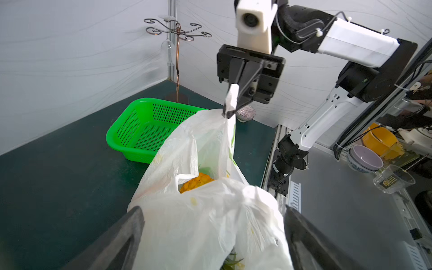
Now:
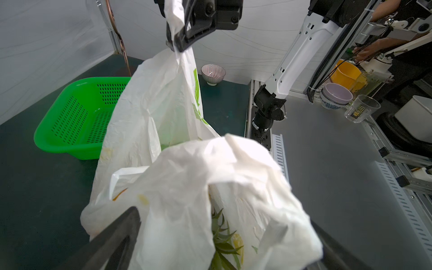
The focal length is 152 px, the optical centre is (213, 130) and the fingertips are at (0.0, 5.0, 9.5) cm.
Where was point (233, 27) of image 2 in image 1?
[266, 102]
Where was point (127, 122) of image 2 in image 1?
[178, 139]
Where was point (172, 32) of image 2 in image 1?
[227, 109]
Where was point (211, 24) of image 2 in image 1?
[251, 99]
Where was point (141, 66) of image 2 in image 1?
[199, 113]
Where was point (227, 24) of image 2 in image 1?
[261, 100]
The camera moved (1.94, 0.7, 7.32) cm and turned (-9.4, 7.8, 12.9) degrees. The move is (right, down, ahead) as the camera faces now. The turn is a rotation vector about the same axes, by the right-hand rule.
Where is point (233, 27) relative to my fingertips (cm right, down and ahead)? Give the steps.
In image 1: (266, 102)
Lens distortion: small, but non-square pixels can throw off triangulation
Estimated depth ~ 17.4 cm
Right of the camera ~ 2.3 cm
Down from the camera ~ -11.2 cm
From the fingertips = (right, down, depth) - fingertips = (2.3, -11.2, 17.4) - (0.0, 5.0, 9.5) = (2.3, -16.2, 7.9) cm
Between the fingers? no
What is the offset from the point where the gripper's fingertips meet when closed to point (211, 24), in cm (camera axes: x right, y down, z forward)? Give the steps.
In image 1: (251, 99)
Lens distortion: small, but non-square pixels can throw off triangulation
Estimated depth ~ 16.6 cm
Right of the camera ~ -0.2 cm
Down from the camera ~ -10.9 cm
From the fingertips = (right, down, depth) - fingertips = (-0.2, -10.9, 16.6) - (0.0, 5.0, 9.5) = (-0.2, -15.9, 7.1) cm
Between the fingers? no
